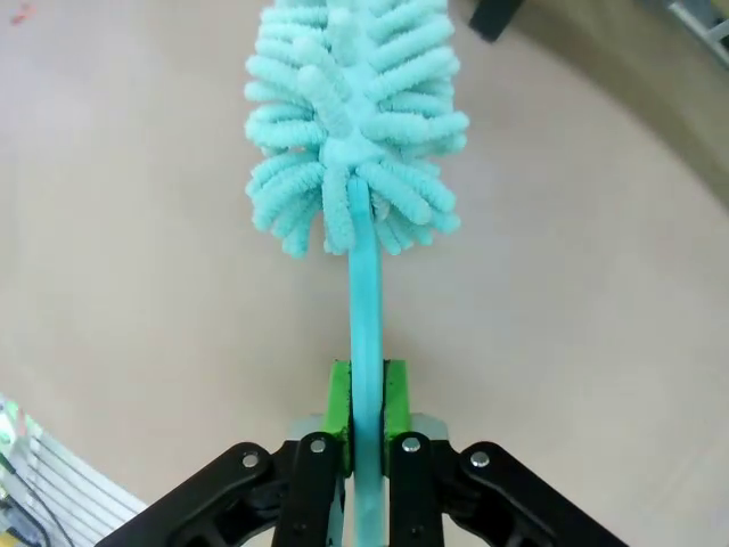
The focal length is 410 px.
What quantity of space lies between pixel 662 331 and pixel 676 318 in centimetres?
1.8

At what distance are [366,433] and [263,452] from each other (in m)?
0.03

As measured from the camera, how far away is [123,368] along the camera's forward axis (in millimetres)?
257

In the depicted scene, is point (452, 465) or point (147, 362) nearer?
point (452, 465)

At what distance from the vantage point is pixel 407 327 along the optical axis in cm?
25.8

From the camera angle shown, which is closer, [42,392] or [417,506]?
[417,506]

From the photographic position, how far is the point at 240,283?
0.833 ft

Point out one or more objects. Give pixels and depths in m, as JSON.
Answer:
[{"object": "teal fluffy duster", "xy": [347, 114], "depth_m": 0.111}]

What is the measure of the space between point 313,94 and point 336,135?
14mm

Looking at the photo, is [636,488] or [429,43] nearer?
[429,43]

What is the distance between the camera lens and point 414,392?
26.2 centimetres

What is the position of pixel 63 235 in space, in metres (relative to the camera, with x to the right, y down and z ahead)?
(-0.224, -0.035, 0.248)

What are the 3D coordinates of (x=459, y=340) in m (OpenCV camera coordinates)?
(0.061, 0.038, 0.259)

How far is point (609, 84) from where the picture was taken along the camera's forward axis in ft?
0.81

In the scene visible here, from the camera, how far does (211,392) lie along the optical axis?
10.21 inches

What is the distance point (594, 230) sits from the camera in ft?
0.84

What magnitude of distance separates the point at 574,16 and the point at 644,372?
28.1 cm

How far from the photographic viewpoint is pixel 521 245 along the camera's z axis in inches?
10.04
